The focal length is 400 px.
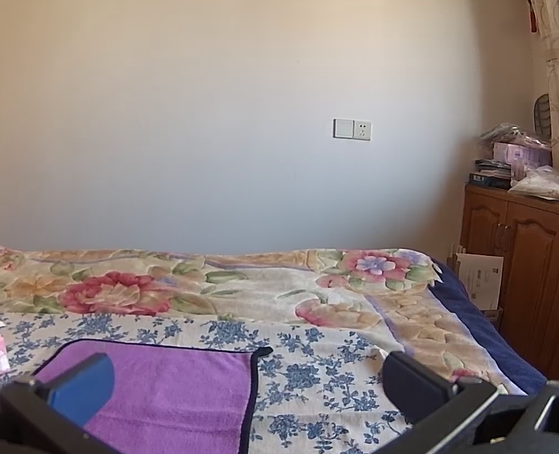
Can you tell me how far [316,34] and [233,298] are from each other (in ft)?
4.50

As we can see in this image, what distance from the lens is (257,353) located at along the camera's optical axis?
55.2cm

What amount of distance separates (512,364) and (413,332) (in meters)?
0.20

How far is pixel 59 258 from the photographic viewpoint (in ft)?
3.34

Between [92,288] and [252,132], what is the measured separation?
3.699ft

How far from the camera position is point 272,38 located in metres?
1.70

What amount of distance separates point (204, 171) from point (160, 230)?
34.6 centimetres

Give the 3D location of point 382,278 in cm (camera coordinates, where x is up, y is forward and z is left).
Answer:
(-12.4, 99.1, -25.9)

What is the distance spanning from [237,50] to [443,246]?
4.391ft

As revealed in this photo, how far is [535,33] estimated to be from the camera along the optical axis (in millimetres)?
1646

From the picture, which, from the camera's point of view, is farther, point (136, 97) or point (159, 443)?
point (136, 97)

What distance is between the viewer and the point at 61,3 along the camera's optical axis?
159.8 cm

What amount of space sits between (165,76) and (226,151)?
455 millimetres

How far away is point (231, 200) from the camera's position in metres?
1.83

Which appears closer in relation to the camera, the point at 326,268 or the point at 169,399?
the point at 169,399

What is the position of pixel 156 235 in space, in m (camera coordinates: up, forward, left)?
(-0.037, 1.844, 0.570)

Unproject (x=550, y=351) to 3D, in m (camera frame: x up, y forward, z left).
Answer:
(-0.397, 1.117, -0.935)

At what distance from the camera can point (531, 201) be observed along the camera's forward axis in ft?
4.25

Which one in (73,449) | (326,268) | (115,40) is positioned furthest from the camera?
(115,40)

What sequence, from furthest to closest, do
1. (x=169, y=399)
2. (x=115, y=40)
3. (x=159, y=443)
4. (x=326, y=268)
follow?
(x=115, y=40), (x=326, y=268), (x=169, y=399), (x=159, y=443)

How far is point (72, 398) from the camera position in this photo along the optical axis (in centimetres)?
8.9

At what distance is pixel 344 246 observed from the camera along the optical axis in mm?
1889

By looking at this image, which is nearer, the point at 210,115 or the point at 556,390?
the point at 556,390
